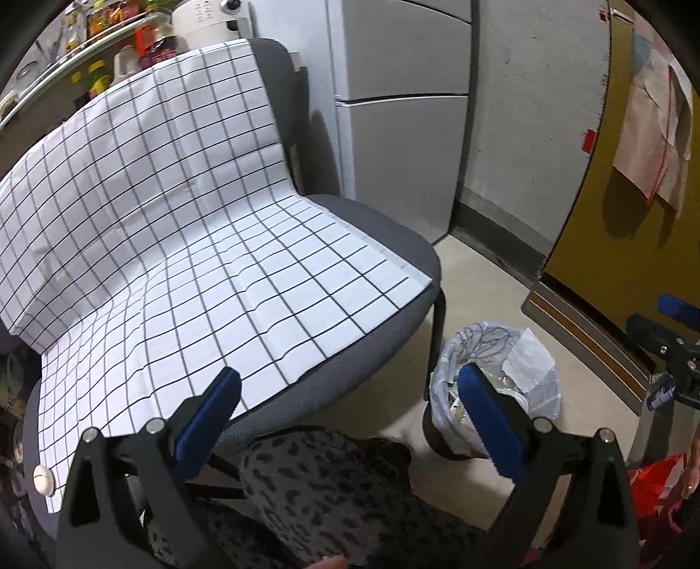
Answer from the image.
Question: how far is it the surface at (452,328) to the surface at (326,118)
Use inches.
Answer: 27.4 in

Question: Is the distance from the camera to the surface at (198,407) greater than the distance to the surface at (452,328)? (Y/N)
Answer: N

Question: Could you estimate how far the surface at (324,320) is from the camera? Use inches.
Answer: 11.3 in

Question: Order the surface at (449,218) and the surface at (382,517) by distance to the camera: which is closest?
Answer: the surface at (382,517)

